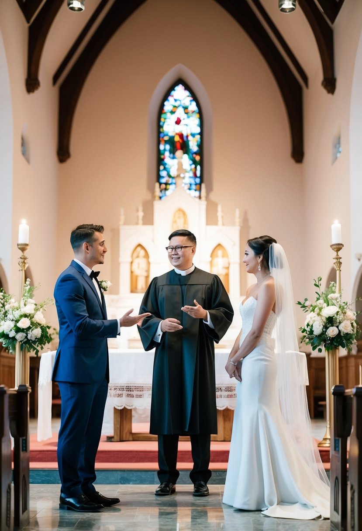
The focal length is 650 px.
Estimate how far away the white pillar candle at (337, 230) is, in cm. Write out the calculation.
Edge pixels: (335, 219), (336, 244)
Real size ≈ 22.7 cm
Size in the image = √((336 - 335)² + (244 - 219)²) = 25 px
Distance = focal length · real size / size in the image = 650 · 22.7 / 25 = 590.2 cm
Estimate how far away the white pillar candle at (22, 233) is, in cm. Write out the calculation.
Edge pixels: (24, 219), (23, 244)
Real size ≈ 23.7 cm
Size in the image = √((24 - 23)² + (244 - 219)²) = 25 px
Distance = focal length · real size / size in the image = 650 · 23.7 / 25 = 616.2 cm
